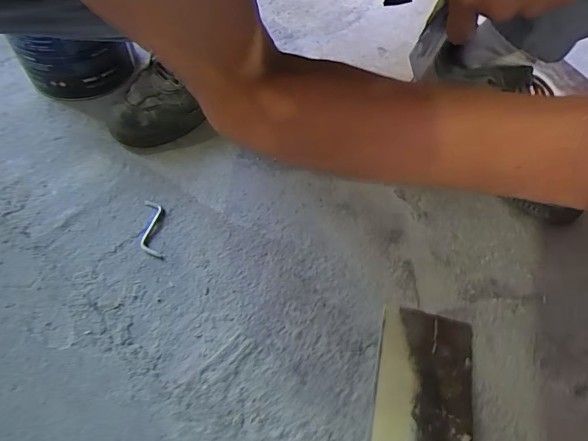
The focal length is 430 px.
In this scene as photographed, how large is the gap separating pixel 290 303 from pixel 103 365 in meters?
0.180

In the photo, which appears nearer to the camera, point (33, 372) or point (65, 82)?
point (33, 372)

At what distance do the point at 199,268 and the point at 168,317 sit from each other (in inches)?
2.41

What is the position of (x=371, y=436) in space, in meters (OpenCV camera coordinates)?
(0.066, 0.184, 0.362)

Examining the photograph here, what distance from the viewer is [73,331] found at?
39.8cm

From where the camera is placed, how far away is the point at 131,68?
2.008ft

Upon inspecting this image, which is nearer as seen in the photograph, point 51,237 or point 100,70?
point 51,237

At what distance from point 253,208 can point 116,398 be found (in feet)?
0.787

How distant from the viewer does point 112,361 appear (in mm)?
382

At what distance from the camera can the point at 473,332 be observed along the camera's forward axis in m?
0.424

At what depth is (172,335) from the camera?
40.3 centimetres

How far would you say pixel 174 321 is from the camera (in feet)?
1.350

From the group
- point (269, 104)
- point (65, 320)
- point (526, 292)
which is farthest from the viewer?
point (526, 292)

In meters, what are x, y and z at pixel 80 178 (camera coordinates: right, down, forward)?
(-0.262, -0.051, 0.523)

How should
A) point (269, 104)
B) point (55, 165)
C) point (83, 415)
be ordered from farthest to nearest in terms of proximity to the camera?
1. point (55, 165)
2. point (83, 415)
3. point (269, 104)

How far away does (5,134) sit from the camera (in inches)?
22.71

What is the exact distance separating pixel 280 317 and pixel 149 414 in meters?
0.142

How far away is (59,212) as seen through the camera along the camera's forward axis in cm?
49.2

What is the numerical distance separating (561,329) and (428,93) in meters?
0.323

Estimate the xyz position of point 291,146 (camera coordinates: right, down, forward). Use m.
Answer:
(-0.002, -0.051, 0.294)

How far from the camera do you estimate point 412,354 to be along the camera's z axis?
40.7cm

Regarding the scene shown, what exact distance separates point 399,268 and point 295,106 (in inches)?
9.60

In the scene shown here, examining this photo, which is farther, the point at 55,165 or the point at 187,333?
the point at 55,165
